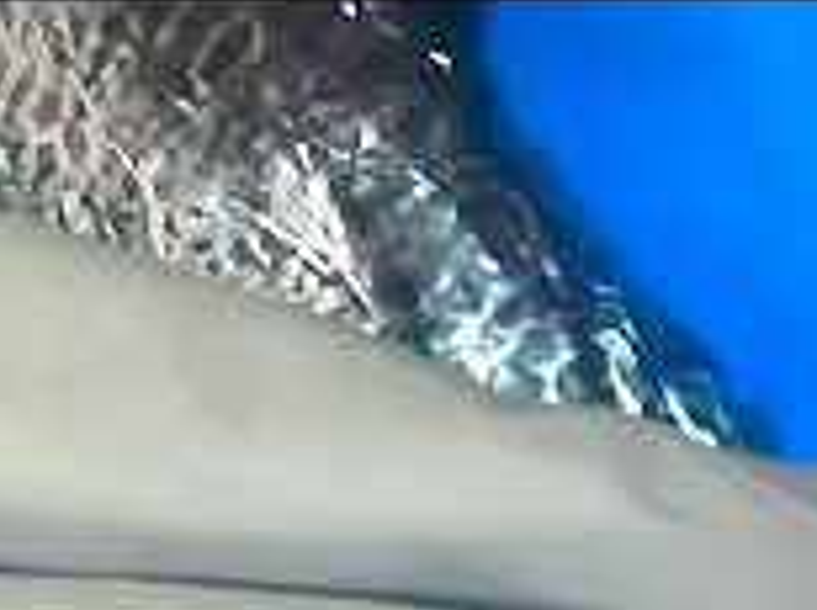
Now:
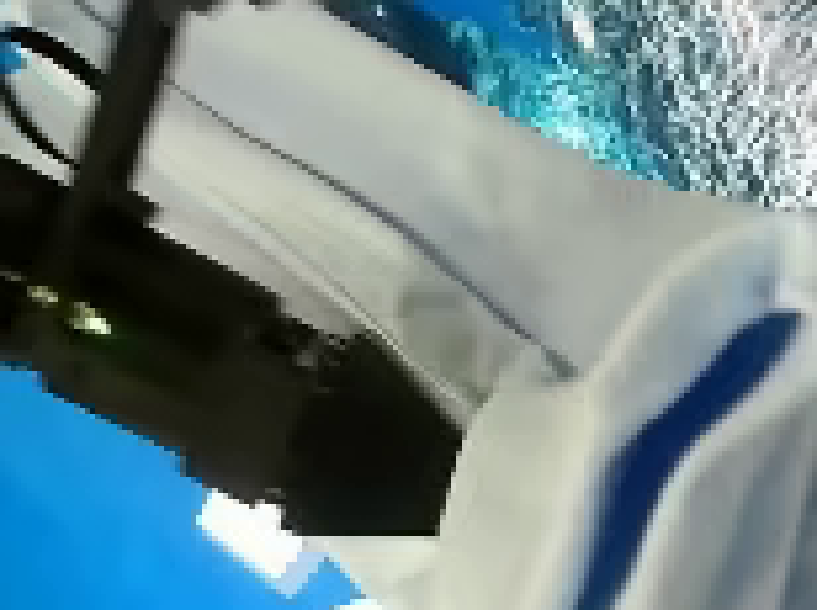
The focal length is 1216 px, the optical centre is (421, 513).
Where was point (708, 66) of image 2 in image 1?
out of view
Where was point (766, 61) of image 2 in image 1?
out of view
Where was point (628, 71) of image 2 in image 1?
out of view
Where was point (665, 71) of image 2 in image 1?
out of view
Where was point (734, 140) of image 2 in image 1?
out of view
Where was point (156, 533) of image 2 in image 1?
out of view
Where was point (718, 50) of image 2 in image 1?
out of view
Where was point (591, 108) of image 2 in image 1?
out of view
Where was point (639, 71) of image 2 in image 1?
out of view
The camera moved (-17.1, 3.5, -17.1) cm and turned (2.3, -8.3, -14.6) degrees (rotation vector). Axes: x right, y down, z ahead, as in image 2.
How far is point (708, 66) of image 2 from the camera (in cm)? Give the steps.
Same point in image 1: out of view, so can't triangulate
Depth ≈ 45.9 cm
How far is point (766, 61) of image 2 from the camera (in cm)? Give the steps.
Same point in image 1: out of view, so can't triangulate
Depth ≈ 44.9 cm
